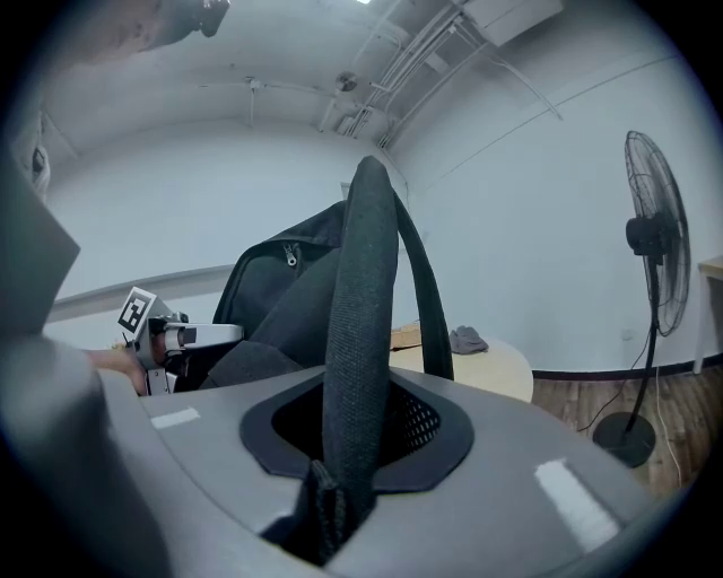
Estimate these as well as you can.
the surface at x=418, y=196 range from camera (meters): 1.906
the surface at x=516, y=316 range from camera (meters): 1.194
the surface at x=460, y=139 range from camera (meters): 1.297
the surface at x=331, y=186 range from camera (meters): 1.557
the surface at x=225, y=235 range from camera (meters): 1.084
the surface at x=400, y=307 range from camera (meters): 1.743
